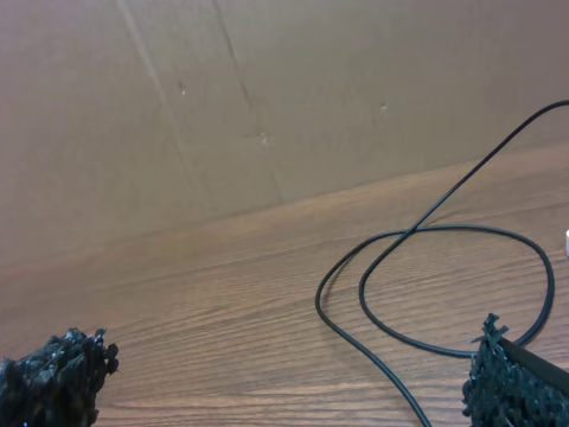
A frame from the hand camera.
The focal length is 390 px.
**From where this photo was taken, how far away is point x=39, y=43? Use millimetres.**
about 617 mm

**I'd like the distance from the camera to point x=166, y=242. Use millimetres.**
about 680 mm

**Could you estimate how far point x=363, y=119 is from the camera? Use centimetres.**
about 58.5 cm

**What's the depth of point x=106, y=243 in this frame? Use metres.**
about 0.773 m

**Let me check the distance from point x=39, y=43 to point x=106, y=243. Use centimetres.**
about 37.0 cm

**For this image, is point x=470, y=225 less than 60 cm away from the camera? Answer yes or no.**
yes

